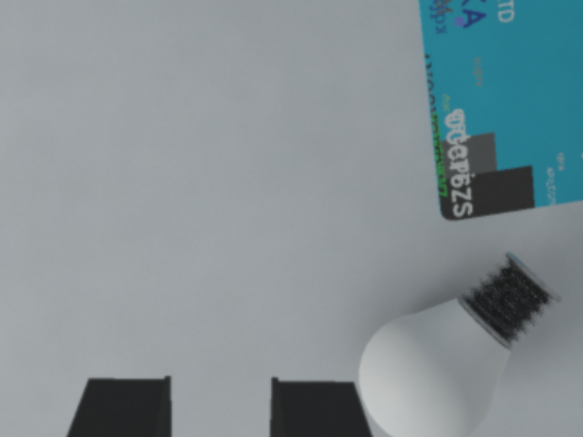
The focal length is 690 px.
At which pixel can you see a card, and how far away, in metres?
(537, 22), 0.169 metres

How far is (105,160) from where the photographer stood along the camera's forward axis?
0.171 meters

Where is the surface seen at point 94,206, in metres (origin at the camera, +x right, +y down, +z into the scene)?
(-0.050, -0.003, 0.174)

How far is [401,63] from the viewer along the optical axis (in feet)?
0.557

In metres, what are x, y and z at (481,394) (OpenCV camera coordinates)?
(0.043, 0.040, 0.164)

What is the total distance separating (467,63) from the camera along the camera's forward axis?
0.558ft

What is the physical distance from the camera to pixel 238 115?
17.0 centimetres

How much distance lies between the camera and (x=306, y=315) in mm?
187

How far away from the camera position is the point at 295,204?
17.8cm

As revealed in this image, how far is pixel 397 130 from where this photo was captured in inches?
6.87

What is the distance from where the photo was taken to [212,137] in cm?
17.1

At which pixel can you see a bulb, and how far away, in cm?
(449, 359), 16.3 cm
